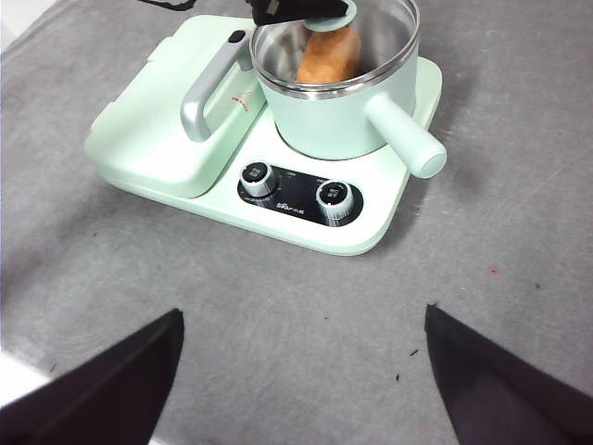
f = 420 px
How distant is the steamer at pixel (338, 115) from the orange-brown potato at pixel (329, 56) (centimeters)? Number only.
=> 6.0
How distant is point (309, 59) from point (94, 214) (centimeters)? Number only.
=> 33.8
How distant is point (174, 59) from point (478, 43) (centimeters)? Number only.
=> 38.4
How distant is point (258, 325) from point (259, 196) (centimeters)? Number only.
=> 12.7
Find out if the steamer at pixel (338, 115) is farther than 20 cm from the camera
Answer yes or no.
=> yes
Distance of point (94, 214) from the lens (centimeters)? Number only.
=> 53.1
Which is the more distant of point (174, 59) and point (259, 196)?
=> point (174, 59)
